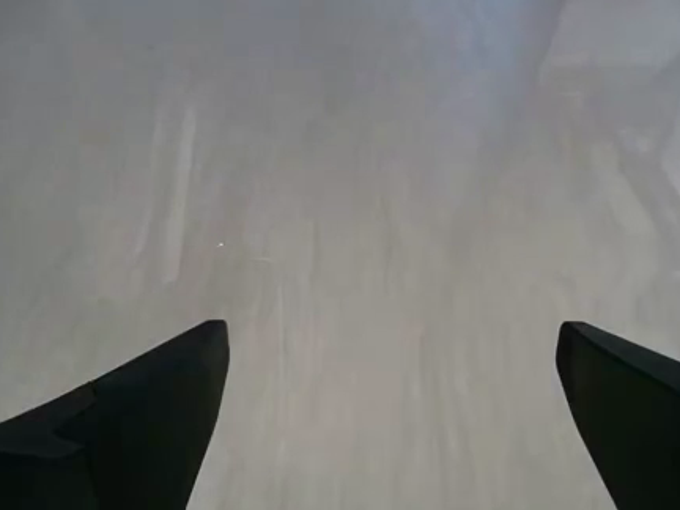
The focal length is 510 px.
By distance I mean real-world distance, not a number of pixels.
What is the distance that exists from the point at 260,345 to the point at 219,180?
0.086 m

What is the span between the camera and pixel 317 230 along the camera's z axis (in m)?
0.221

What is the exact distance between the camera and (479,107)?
26.2 cm

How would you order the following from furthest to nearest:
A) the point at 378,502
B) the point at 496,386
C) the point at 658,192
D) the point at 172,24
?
1. the point at 172,24
2. the point at 658,192
3. the point at 496,386
4. the point at 378,502

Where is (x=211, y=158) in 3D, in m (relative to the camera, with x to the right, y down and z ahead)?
(-0.062, -0.046, 0.243)

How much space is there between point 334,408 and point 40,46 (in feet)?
0.879

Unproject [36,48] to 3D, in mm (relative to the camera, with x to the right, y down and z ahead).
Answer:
(-175, -119, 288)

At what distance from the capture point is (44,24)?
0.982 ft

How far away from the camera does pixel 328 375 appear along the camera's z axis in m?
0.186

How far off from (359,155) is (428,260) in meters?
0.065

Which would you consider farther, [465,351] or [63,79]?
[63,79]

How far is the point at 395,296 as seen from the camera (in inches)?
8.03

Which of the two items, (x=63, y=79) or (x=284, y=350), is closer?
(x=284, y=350)

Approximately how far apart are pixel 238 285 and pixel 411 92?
14.0 centimetres

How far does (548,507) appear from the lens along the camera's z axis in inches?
6.42

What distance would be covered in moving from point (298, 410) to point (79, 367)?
8.3 centimetres

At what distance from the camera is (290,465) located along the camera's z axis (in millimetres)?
169

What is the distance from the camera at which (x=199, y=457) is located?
0.300ft

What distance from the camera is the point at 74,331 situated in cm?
19.4

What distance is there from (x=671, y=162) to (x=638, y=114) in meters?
0.033

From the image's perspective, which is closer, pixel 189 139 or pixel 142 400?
pixel 142 400

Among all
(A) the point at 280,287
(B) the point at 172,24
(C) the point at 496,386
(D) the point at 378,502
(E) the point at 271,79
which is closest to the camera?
(D) the point at 378,502

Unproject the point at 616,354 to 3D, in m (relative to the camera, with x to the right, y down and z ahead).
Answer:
(0.046, 0.017, 0.086)
